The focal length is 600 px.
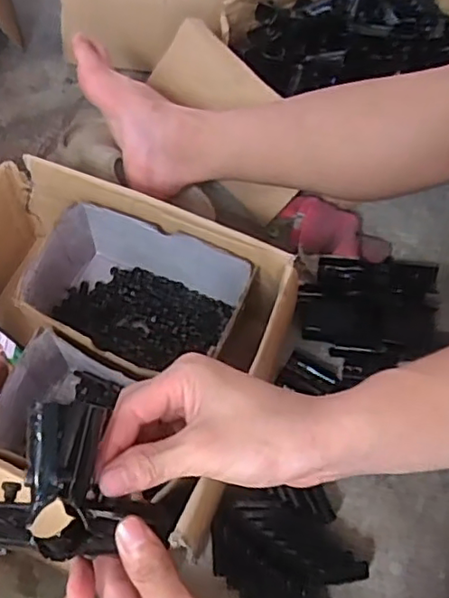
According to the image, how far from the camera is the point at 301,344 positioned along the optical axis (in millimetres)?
678

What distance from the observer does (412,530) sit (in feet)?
1.974

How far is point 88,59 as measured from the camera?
0.698 m

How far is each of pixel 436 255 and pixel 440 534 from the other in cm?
32.3

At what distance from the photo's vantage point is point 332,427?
330mm

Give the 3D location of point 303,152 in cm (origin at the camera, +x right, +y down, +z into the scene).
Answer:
(7.6, -15.2, 62.6)

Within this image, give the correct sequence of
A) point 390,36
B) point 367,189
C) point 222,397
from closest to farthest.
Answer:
point 222,397, point 367,189, point 390,36

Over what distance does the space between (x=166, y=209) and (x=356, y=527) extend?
0.359m

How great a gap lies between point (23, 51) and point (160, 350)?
21.80 inches

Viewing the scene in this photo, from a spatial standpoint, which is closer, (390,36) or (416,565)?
(416,565)

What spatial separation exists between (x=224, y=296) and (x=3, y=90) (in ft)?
1.596

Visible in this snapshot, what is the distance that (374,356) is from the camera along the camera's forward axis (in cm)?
67.0

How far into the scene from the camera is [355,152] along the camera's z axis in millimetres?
594

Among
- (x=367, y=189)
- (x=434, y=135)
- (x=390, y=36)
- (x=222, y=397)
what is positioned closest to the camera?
(x=222, y=397)

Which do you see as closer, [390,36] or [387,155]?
[387,155]

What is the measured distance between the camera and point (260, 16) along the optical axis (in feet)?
2.540

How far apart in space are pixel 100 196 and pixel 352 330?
30.8cm

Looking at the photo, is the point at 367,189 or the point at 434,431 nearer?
the point at 434,431

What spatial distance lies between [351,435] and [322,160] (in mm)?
358

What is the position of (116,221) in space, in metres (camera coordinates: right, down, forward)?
(-0.120, -0.085, 0.636)

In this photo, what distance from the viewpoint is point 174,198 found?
721 mm

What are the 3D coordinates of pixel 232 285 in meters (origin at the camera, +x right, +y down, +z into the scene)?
(0.005, -0.016, 0.653)

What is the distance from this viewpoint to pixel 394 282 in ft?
2.331
